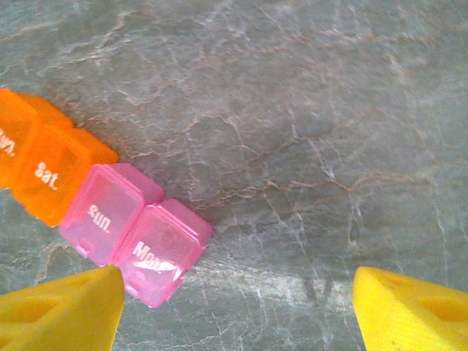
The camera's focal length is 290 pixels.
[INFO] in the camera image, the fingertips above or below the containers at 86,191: below
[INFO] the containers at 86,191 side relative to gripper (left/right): left
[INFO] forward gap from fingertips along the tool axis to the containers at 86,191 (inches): 1.4
